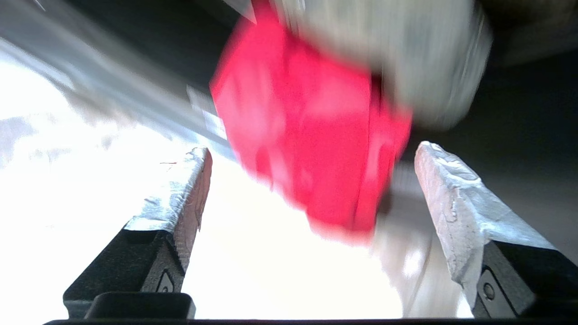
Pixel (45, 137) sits 65.7 centimetres from the camera.
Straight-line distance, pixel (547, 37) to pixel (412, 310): 52.3 centimetres.
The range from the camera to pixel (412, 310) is 54.6 centimetres.
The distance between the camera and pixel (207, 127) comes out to 30.4 centimetres.
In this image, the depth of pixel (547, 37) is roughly 16.8 centimetres.
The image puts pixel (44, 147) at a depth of 65.3 centimetres.
